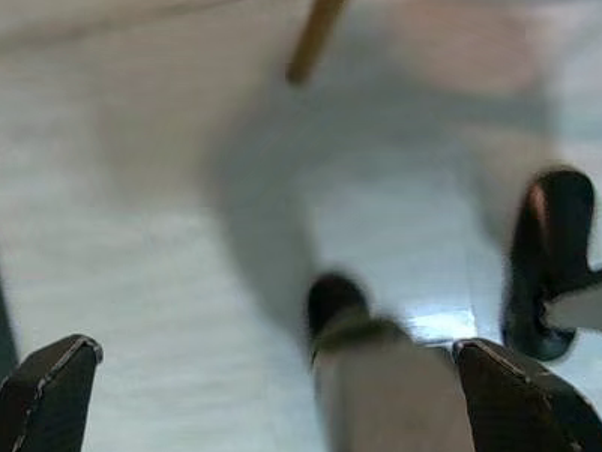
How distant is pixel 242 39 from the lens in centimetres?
59.2

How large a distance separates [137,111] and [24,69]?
4.56 inches

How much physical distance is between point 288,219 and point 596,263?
301mm

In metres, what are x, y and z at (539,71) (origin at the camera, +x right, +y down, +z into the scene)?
(0.217, -0.141, 0.592)

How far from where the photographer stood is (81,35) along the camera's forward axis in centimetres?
58.0

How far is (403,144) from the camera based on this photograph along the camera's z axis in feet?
1.967

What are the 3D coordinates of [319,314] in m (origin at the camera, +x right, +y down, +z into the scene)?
(0.016, 0.083, 0.571)

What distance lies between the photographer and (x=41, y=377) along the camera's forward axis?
8.1cm

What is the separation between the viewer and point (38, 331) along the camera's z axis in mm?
588

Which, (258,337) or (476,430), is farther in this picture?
(258,337)

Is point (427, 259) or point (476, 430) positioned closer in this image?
point (476, 430)

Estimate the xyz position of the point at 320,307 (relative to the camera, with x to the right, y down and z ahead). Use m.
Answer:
(0.018, 0.077, 0.576)

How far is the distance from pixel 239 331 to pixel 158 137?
20.9cm

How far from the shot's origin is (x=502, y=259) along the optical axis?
62.2cm

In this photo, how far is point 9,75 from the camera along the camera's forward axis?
575 mm

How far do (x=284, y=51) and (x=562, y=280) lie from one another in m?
0.328

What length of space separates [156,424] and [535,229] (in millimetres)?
416

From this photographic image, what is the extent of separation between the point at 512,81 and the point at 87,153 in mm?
408

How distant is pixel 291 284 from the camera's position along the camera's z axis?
24.07 inches

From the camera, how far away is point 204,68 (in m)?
0.592
